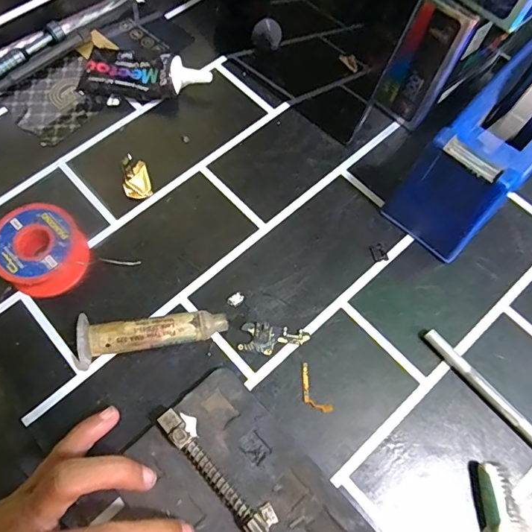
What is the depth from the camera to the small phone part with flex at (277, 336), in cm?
28.2
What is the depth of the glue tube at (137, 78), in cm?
35.3
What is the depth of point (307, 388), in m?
0.267
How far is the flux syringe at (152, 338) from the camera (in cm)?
27.5
